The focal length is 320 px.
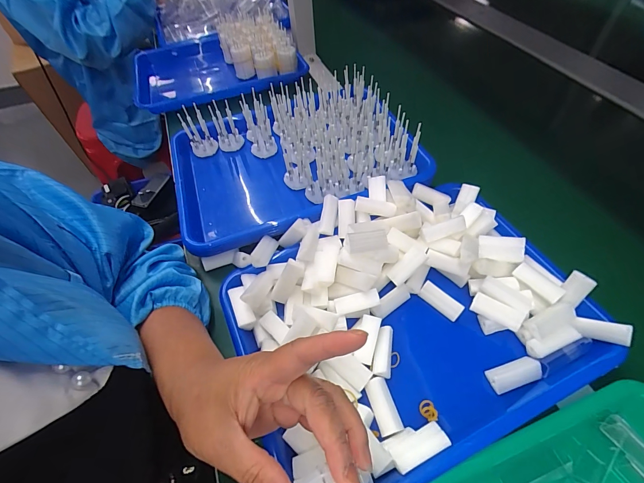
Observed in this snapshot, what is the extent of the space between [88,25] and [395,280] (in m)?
0.86

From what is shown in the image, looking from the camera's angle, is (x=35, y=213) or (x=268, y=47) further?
(x=268, y=47)

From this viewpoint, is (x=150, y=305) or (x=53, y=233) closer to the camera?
(x=53, y=233)

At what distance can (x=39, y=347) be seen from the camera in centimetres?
16.8

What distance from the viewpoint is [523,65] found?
2.842 ft

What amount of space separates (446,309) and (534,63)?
85.3 cm

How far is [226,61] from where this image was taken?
27.16 inches

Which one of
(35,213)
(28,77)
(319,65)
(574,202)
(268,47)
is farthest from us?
(574,202)

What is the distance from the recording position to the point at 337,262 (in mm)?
335

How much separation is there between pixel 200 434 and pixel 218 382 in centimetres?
2.9

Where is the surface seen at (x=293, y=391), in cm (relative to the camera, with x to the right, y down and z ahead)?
(-1.8, 9.1, 19.5)

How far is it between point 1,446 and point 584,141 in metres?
1.58

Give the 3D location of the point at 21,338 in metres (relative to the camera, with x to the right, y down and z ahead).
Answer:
(-0.151, 0.049, 0.163)

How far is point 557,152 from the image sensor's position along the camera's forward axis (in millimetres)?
1209

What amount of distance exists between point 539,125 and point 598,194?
17.11 inches

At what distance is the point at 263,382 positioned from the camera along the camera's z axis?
190 mm

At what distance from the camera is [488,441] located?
0.25 meters

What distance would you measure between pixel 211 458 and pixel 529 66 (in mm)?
1081

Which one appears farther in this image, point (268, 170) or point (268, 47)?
point (268, 47)

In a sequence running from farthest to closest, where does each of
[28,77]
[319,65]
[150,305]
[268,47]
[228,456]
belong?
1. [28,77]
2. [319,65]
3. [268,47]
4. [150,305]
5. [228,456]

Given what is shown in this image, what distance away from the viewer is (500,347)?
0.32m

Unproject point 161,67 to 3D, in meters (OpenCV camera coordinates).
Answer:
(-0.346, -0.376, 0.698)

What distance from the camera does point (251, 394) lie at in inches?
7.63
